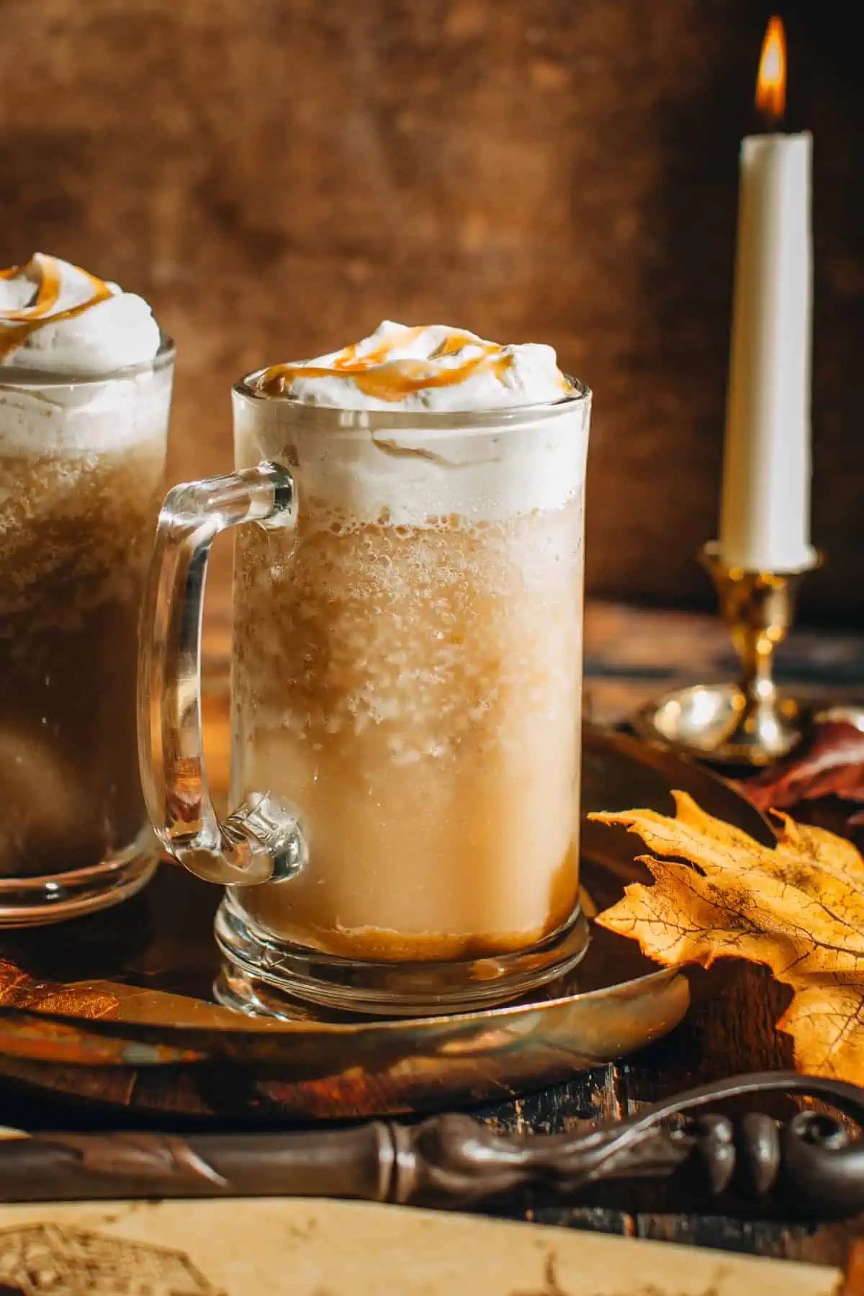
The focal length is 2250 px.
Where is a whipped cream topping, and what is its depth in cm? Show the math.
Pixel: (421, 372)
Edge pixels: (255, 380), (561, 372)
Size in pixels = √((561 − 255)² + (380 − 372)²) = 306 px
Actual size ≈ 6.4 cm
Distance from the camera = focal length × actual size ÷ size in pixels = 2250 × 6.4 ÷ 306 = 47.1 cm
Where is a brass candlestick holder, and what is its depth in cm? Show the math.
Pixel: (755, 693)
Edge pixels: (711, 759), (768, 573)
Size in pixels = √((768 − 711)² + (759 − 573)²) = 195 px
Actual size ≈ 6.3 cm
Distance from the camera = focal length × actual size ÷ size in pixels = 2250 × 6.3 ÷ 195 = 72.7 cm
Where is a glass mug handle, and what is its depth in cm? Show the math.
Pixel: (178, 688)
Edge pixels: (197, 482), (209, 879)
Size in pixels = √((209 − 197)² + (879 − 482)²) = 397 px
Actual size ≈ 8.5 cm
Distance from the camera = focal length × actual size ÷ size in pixels = 2250 × 8.5 ÷ 397 = 48.2 cm
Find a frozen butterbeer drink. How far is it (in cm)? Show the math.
Pixel: (406, 675)
Edge pixels: (390, 1007), (426, 328)
Size in pixels = √((426 − 390)² + (1007 − 328)²) = 680 px
Actual size ≈ 14.6 cm
Distance from the camera = focal length × actual size ÷ size in pixels = 2250 × 14.6 ÷ 680 = 48.3 cm
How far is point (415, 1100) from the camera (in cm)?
46.9
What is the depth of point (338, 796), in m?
0.484
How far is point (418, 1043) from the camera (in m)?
0.466
